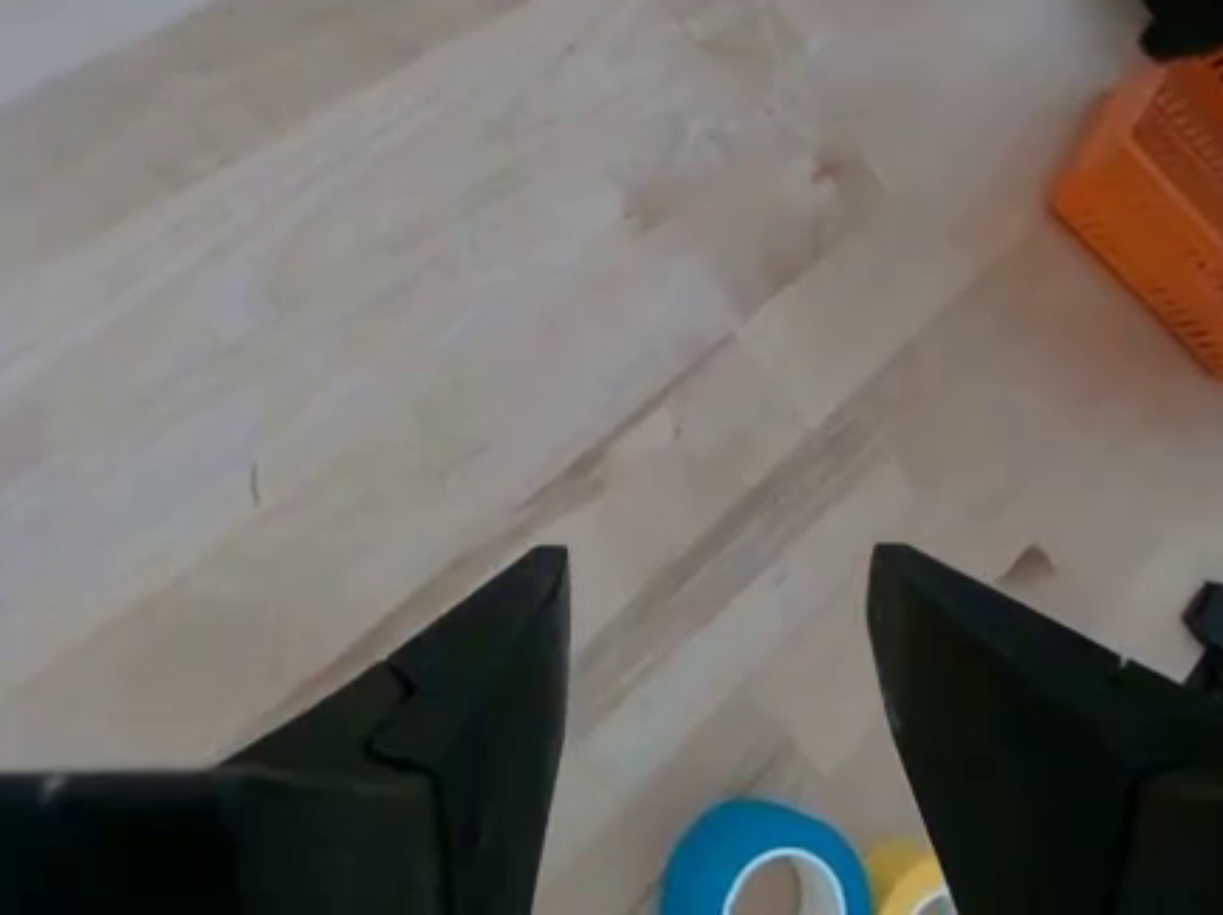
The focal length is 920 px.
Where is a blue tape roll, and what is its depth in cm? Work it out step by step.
Pixel: (752, 831)
Edge pixels: (673, 857), (857, 857)
Apparent size = 857 - 673 = 184 px
Real size ≈ 5.8 cm
Distance from the camera = focal length * real size / apparent size = 920 * 5.8 / 184 = 29.0 cm
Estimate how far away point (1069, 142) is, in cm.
41.5
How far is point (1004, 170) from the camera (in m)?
0.397
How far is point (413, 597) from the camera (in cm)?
27.8
